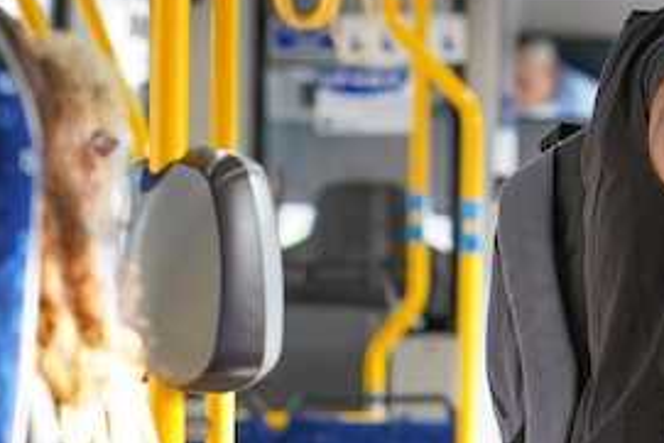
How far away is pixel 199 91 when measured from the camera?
13.7 m

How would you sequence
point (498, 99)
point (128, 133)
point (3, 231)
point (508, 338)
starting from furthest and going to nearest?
point (498, 99)
point (508, 338)
point (128, 133)
point (3, 231)

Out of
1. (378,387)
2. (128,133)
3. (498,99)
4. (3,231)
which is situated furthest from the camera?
(498,99)

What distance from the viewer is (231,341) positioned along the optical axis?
3.69 m

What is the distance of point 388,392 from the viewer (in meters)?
12.8

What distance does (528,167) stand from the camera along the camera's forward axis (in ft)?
14.7

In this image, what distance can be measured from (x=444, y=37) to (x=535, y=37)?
2.76 m

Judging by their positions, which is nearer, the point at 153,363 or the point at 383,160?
the point at 153,363

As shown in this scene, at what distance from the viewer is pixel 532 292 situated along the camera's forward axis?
14.4ft

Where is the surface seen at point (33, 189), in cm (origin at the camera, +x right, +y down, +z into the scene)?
(-22, -2, 267)

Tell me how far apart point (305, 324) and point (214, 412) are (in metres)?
7.10

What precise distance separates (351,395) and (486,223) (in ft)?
3.47

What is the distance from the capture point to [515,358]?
14.9 feet

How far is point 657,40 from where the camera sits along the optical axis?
13.3 feet

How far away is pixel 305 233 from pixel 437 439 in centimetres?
256

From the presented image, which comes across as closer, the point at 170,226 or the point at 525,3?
the point at 170,226

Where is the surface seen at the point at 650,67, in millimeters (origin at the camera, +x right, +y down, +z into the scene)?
(362, -176, 4026)

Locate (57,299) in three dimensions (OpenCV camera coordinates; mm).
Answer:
(-255, 73, 3303)

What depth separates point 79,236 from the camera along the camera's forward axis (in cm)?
340

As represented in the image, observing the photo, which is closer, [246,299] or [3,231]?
[3,231]

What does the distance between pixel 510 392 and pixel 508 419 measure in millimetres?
47

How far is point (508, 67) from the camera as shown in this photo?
1419 cm

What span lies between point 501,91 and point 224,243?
10.4 metres
